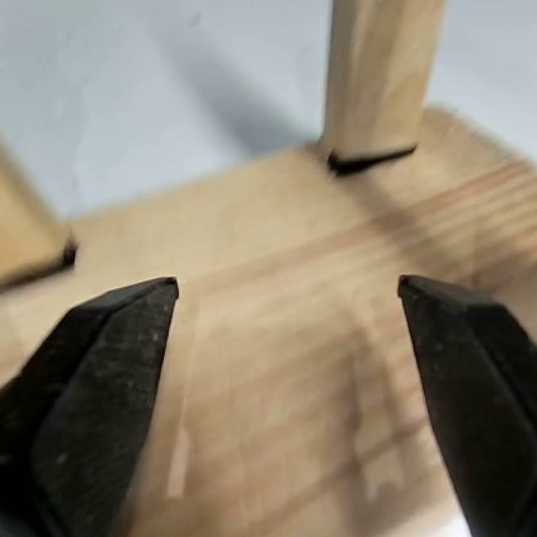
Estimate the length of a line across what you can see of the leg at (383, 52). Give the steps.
Physical size: about 4.3 cm
Opposite edges: (330, 48), (434, 56)
Size in the image = sqrt((434 - 330)^2 + (56 - 48)^2) = 104 px
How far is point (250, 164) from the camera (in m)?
0.18
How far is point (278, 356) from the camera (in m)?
0.12
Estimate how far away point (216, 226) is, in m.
0.15
